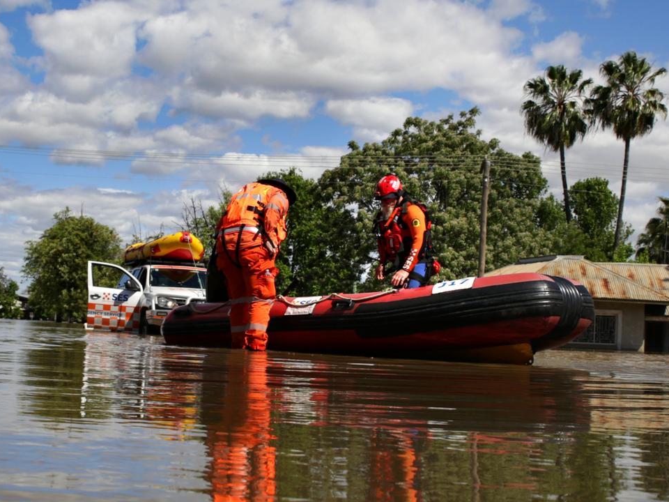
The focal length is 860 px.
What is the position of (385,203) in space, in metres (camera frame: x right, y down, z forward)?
(0.50, -0.46, 8.37)

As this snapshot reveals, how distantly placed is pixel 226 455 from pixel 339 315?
568cm

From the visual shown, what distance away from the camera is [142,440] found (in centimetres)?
191

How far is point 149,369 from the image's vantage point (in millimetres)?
4365

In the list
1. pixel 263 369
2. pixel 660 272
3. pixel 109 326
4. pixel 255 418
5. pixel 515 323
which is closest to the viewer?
pixel 255 418

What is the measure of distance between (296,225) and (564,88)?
51.1 feet

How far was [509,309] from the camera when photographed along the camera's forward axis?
261 inches

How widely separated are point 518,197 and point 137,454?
39785mm

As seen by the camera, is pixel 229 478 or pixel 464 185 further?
pixel 464 185

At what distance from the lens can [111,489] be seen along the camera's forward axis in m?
1.43

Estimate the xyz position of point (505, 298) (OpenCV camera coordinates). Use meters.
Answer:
(1.34, 0.37, 6.66)

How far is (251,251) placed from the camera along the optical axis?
748 cm

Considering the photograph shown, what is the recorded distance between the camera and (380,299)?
7233 mm

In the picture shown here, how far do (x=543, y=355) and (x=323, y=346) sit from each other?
4392 mm

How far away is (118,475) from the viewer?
1535mm

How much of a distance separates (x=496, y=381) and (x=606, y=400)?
959mm

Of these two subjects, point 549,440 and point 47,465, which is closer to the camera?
point 47,465

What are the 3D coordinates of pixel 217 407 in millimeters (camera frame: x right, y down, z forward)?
(-354, 473, 2598)

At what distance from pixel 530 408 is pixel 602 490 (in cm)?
144

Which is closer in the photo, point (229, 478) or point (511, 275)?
point (229, 478)

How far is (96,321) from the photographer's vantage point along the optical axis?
1606cm

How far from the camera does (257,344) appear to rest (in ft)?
24.8

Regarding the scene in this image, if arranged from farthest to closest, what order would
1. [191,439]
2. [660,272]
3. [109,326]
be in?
1. [660,272]
2. [109,326]
3. [191,439]
